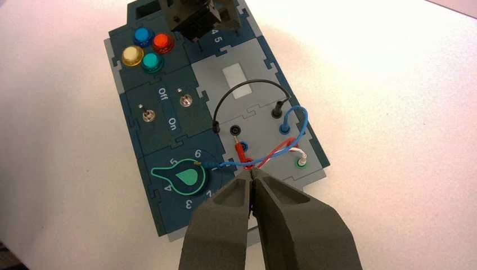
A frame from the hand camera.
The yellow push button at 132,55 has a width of 3 centimeters.
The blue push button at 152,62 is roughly 3 centimeters across.
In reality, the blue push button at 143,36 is 3 centimeters wide.
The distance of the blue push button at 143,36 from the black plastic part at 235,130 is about 19 centimeters.
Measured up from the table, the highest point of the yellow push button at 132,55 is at 10 centimeters.
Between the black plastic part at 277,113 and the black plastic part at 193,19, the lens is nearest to the black plastic part at 193,19.
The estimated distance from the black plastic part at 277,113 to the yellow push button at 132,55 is 22 centimeters.
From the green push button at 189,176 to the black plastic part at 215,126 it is 7 centimeters.
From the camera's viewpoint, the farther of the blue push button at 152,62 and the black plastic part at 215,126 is the blue push button.
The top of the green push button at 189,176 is 11 centimeters above the table.
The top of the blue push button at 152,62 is 10 centimeters above the table.
